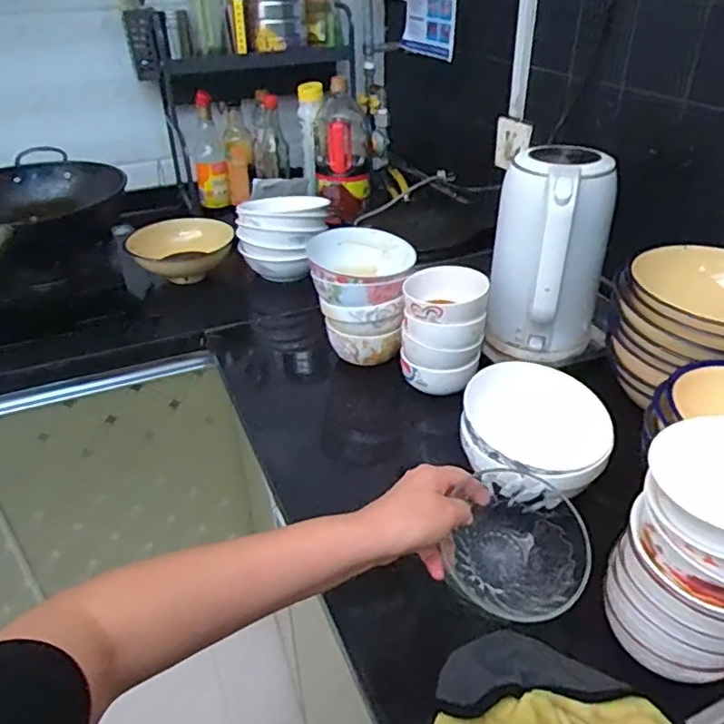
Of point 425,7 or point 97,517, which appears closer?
point 97,517

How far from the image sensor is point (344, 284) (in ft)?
2.558

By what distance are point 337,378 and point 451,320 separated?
0.251 m

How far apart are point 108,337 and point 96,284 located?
272 millimetres

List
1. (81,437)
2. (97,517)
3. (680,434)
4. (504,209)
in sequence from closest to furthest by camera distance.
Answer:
(680,434), (504,209), (81,437), (97,517)

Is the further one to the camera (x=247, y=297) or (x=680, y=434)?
(x=247, y=297)

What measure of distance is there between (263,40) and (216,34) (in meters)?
0.095

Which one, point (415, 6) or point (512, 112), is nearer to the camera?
point (512, 112)

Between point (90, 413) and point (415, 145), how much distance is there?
0.942 metres

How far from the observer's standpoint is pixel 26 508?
105.1 centimetres

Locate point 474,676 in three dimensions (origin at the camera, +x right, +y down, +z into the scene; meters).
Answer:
(0.088, 0.246, 0.479)

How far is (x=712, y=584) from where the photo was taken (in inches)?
15.95

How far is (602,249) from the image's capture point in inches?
32.37

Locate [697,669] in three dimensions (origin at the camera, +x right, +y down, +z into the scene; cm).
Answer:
(24.9, 22.8, 45.4)

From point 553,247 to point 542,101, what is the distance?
1.390 feet

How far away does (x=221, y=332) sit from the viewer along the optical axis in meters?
0.995

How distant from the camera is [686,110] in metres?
0.775

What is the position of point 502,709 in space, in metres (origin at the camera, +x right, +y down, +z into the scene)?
(0.104, 0.259, 0.456)

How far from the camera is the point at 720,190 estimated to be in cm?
74.2

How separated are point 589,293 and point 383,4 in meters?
0.921

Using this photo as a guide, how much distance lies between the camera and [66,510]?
109.8cm

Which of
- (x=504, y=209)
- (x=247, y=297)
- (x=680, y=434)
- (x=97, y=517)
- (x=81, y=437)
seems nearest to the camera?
(x=680, y=434)

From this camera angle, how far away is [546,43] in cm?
98.8
